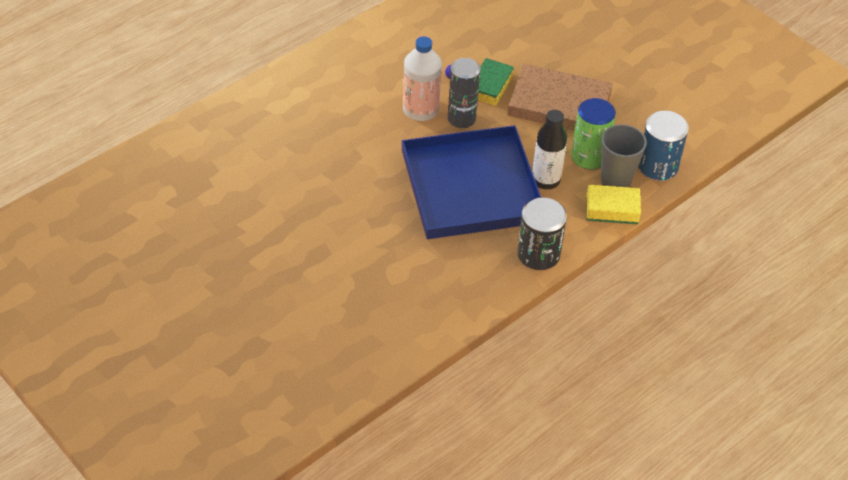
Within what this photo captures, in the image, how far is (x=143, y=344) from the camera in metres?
2.320

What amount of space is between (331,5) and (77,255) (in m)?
1.681

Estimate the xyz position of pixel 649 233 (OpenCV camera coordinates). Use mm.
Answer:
(538, -16, 3447)

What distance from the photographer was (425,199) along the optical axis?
2537 millimetres

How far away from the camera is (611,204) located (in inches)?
98.59

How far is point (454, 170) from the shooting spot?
258.4 cm

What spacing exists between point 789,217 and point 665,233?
12.35 inches

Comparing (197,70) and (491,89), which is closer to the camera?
(491,89)

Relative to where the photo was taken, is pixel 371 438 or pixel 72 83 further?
pixel 72 83

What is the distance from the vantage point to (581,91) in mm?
2691

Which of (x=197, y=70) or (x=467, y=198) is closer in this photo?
(x=467, y=198)

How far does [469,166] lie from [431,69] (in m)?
0.186

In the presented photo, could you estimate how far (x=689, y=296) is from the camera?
10.914 ft

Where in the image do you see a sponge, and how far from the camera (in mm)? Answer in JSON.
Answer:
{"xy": [493, 80], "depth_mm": 2703}

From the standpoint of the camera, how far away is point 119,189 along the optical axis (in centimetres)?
253.3

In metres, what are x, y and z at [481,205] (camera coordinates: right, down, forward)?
(0.101, -0.060, 2.532)

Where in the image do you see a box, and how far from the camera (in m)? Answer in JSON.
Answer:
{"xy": [553, 93], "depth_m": 2.685}

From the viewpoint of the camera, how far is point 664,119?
2.533 m

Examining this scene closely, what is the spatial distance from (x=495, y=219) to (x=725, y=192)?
122.8 cm
